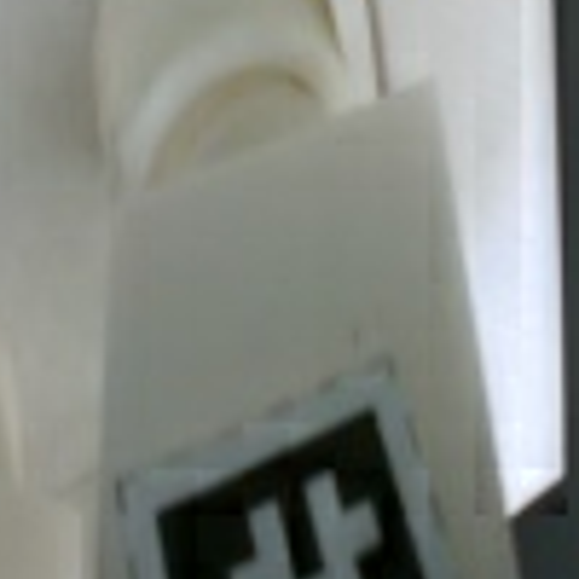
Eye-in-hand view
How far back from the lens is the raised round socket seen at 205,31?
about 10.7 centimetres
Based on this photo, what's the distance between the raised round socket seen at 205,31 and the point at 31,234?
about 3.9 centimetres
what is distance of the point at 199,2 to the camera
about 10.9 centimetres
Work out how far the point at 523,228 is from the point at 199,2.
about 5.0 centimetres
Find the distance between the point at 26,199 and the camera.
about 12.9 centimetres
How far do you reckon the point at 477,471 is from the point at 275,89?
about 4.4 centimetres
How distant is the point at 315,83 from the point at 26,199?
about 4.5 centimetres
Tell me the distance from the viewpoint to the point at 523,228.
about 12.9 centimetres
